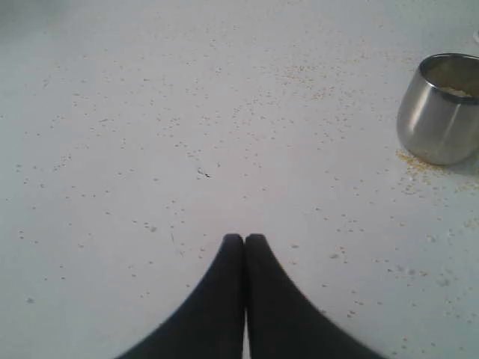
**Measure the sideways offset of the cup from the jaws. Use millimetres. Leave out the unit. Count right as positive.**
153

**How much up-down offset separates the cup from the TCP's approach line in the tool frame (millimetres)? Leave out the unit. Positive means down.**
-12

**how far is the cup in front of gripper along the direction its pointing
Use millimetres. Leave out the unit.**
178

